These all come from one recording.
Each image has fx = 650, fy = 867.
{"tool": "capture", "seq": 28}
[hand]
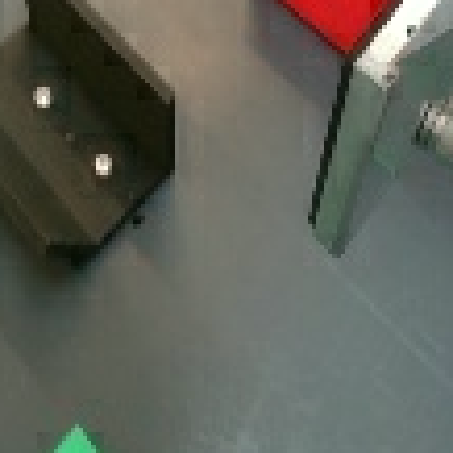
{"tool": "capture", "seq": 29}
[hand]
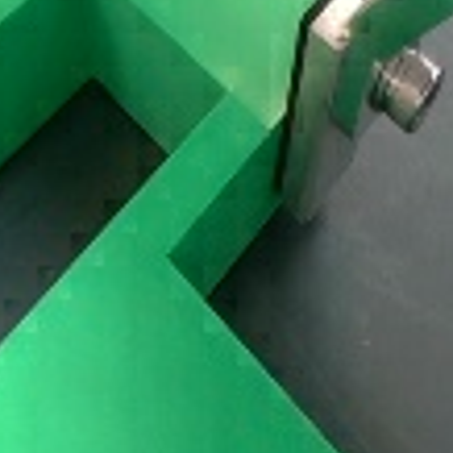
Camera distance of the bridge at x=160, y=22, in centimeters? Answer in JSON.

{"answer_cm": 14.1}

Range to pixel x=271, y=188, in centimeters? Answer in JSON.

{"answer_cm": 14.9}

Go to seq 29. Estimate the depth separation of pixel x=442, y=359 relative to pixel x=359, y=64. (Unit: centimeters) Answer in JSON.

{"answer_cm": 2.6}

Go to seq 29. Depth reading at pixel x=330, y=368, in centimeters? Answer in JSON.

{"answer_cm": 13.8}

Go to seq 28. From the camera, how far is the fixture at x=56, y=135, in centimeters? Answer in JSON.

{"answer_cm": 35.2}

